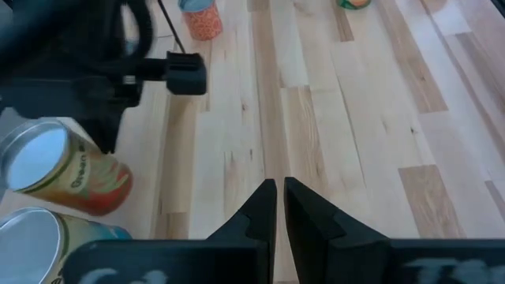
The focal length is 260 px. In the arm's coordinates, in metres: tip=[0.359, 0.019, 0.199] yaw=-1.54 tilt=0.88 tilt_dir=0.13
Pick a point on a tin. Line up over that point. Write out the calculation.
Tin: pixel (57, 169)
Going straight down, the gripper lands at: (287, 253)
Offset right in the picture ≈ -0.188 m
Offset up in the picture ≈ 0.051 m
Picture right, in the arm's axes = (cos(yaw), sin(yaw)) = (cos(-1.54), sin(-1.54)) = (0.031, -1.000)
Picture up, in the arm's axes = (-sin(yaw), cos(yaw)) = (1.000, 0.031)
Move = offset right × picture right + offset up × picture up = -0.188 × (0.031, -1.000) + 0.051 × (1.000, 0.031) = (0.045, 0.190) m
Target = tip + move = (0.359, 0.019) + (0.045, 0.190) = (0.404, 0.209) m
Distance to move = √(0.045² + 0.190²) = 0.195 m
Lined up already (within 0.02 m)? 0.195 ≥ 0.02, so no
